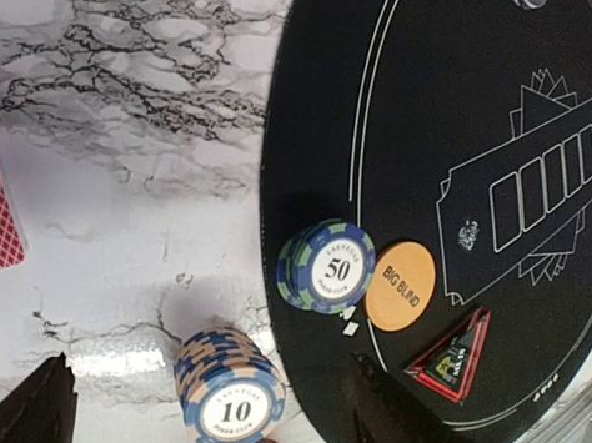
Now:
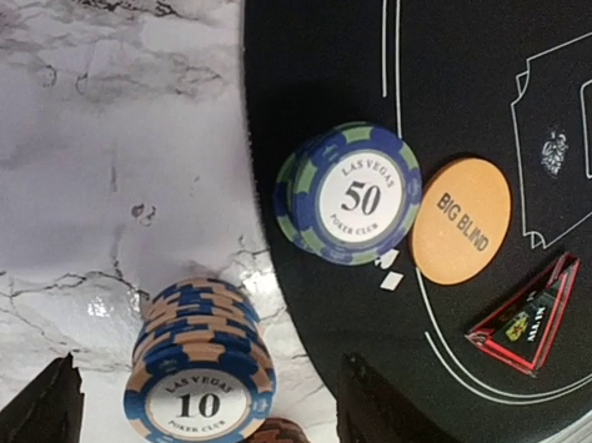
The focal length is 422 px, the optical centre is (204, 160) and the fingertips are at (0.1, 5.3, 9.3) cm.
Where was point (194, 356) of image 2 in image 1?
[238, 374]
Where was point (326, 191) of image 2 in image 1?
[317, 264]
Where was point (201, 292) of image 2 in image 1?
[225, 336]
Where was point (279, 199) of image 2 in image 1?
[280, 270]
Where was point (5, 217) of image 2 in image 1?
[75, 280]
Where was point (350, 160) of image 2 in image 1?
[332, 244]
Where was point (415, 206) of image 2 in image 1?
[371, 275]
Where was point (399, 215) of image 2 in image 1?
[360, 280]
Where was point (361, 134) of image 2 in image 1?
[340, 227]
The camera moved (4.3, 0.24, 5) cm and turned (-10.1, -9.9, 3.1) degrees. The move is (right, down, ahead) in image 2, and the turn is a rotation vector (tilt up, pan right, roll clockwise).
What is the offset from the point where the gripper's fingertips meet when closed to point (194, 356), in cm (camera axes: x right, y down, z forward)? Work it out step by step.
In image 1: (238, 374)
Lens distortion: large, but it mostly cancels out here
Corrected for the turn = (238, 374) rotated by (10.1, 9.9, -3.1) degrees = (318, 288)
Disparity in x = 318 - 194 = 124 px
Pixels from centre = 318 - 204 = 114 px
Depth = (focal length × move right - pixels from centre × move ahead) / disparity = (422 × 4.3 - 114 × 5) / 124 = (1814.6 - 570) / 124 = 1244.6 / 124 = 10.0 cm
Right of the camera ≈ -0.3 cm
Down from the camera ≈ 5.0 cm
Offset = (right, down, depth) - fingertips = (-0.3, 5.0, 10.0) - (0.1, 5.3, 9.3) = (-0.4, -0.3, 0.7) cm
Between the fingers? maybe
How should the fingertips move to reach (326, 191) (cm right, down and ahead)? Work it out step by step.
In image 1: (317, 264)
Lens distortion: small
Corrected for the turn = (317, 264) rotated by (10.1, 9.9, -3.1) degrees = (399, 183)
Disparity in x = 399 - 326 = 73 px
Pixels from centre = 399 - 204 = 195 px
Depth = (focal length × move right - pixels from centre × move ahead) / disparity = (422 × 4.3 - 195 × 5) / 73 = (1814.6 - 975) / 73 = 839.6 / 73 = 11.5 cm
Right of the camera = (x - centre x) × depth / focal length = (326 - 204) × 11.5 / 422 = 3.3 cm
Down from the camera = (y - centre y) × depth / focal length = (191 - 160) × 11.5 / 422 = 0.8 cm
Offset = (right, down, depth) - fingertips = (3.3, 0.8, 11.5) - (0.1, 5.3, 9.3) = (3.2, -4.5, 2.2) cm
Between the fingers? no
